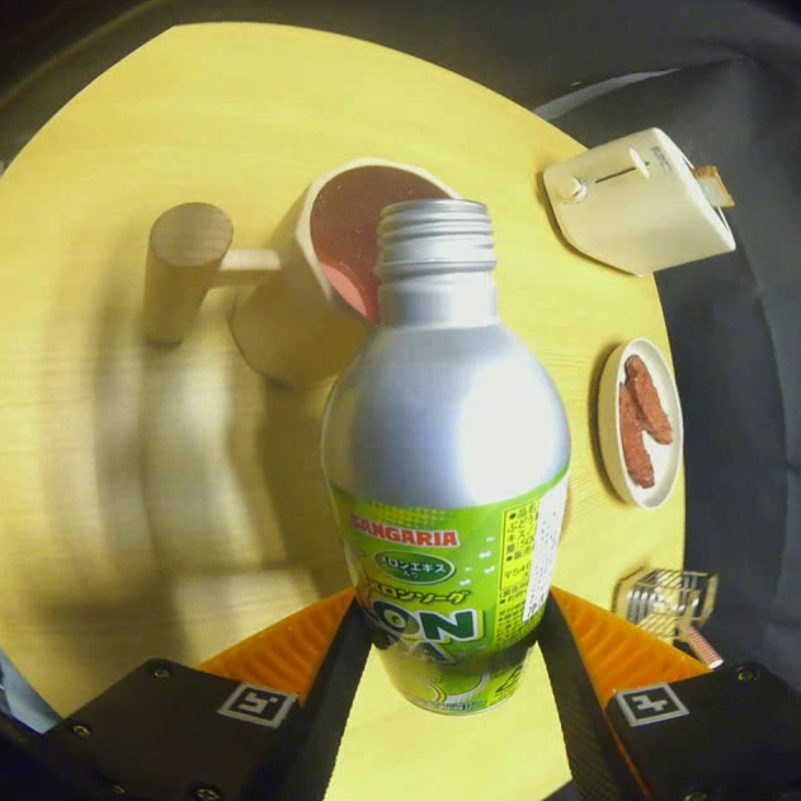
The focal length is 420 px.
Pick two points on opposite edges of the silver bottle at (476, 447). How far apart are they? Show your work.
Physical size ≈ 5.7 cm
Edge pixels: (327, 487), (568, 424)
Apparent size = √((568 - 327)² + (487 - 424)²) = 249 px
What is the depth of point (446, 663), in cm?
10.9
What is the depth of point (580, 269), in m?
0.435
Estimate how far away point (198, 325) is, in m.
0.199
